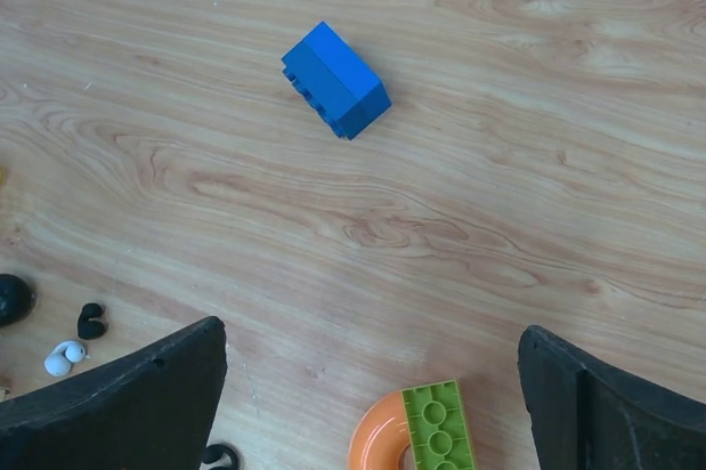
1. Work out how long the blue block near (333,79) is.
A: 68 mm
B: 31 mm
A
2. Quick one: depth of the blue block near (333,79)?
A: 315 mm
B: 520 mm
A
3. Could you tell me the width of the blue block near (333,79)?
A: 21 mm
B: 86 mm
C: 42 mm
C
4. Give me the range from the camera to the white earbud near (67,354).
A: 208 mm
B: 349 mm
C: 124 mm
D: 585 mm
B
